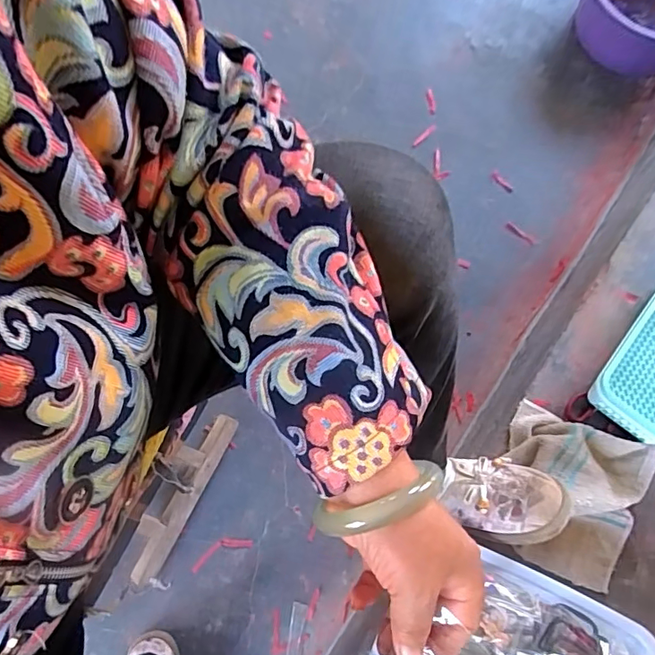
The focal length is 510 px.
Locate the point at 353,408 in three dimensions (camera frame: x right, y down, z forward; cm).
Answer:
(1.2, 4.3, 25.3)

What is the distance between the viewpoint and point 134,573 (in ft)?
2.266

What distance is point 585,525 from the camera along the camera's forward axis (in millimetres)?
618

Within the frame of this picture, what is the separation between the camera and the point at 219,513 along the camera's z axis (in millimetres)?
761

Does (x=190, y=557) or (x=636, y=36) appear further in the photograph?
(x=636, y=36)

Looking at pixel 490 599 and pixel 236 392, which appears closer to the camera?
pixel 490 599

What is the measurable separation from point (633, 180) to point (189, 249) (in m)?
0.943

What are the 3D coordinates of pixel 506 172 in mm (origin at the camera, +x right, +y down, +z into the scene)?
(316, -262, 1021)

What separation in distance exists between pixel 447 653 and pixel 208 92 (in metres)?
0.320

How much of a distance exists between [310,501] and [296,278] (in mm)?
592

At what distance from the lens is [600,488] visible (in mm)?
607

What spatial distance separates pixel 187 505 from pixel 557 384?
556 mm

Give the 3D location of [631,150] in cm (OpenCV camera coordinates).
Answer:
(54.7, -30.1, 105.3)

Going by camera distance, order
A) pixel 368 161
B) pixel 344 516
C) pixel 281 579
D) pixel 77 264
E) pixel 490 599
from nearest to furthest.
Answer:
pixel 77 264
pixel 344 516
pixel 368 161
pixel 490 599
pixel 281 579

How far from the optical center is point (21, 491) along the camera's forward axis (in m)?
0.199

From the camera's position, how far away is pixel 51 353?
0.673 ft

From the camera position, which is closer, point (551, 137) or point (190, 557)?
point (190, 557)

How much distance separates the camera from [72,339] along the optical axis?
21.6 centimetres

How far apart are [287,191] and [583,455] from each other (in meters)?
0.527

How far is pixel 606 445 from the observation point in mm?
651

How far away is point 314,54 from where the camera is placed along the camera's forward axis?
1.120 m

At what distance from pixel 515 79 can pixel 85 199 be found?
1074mm

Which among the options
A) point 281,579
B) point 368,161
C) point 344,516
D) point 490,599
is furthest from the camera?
point 281,579
